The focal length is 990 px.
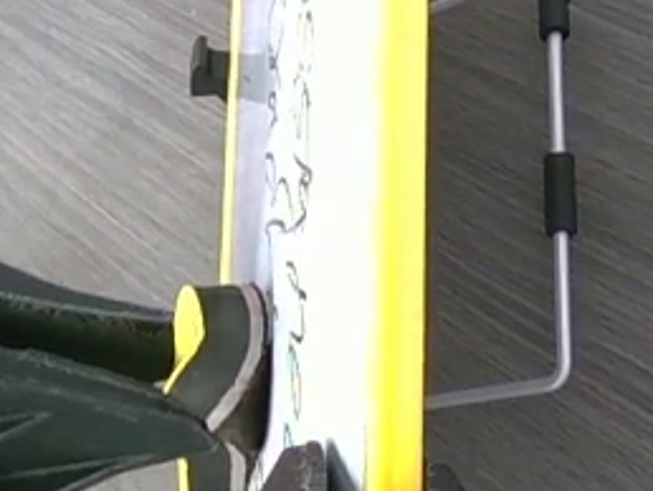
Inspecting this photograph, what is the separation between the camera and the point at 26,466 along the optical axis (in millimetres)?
244

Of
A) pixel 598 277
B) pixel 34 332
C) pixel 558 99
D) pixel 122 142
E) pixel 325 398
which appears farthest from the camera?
pixel 122 142

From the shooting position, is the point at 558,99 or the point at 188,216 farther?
the point at 188,216

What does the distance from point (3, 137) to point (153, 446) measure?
1.244 ft

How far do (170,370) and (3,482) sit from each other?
0.052m

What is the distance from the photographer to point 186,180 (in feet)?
1.525

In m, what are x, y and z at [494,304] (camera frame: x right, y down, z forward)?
(0.059, 0.021, 0.344)

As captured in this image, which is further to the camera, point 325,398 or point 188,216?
point 188,216

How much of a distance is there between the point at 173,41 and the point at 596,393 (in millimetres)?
284

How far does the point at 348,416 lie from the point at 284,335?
69 millimetres

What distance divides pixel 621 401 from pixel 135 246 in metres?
0.253

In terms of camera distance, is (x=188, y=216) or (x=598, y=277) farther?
(x=188, y=216)

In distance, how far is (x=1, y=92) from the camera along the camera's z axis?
58.4 centimetres

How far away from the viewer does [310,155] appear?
175mm

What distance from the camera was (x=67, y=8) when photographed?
56.3cm

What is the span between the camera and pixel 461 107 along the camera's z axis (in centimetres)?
37.7

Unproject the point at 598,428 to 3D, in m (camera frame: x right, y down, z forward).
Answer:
(0.087, 0.058, 0.307)

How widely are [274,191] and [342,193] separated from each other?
86 mm

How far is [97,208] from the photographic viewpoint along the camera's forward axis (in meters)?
0.500

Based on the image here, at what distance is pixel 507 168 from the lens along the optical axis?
1.168ft

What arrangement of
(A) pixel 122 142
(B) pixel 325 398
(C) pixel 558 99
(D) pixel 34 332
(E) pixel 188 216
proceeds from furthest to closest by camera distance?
(A) pixel 122 142
(E) pixel 188 216
(C) pixel 558 99
(D) pixel 34 332
(B) pixel 325 398

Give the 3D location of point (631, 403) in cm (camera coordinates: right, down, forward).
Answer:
(9.6, 5.0, 30.3)

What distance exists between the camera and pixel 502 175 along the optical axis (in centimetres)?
35.7
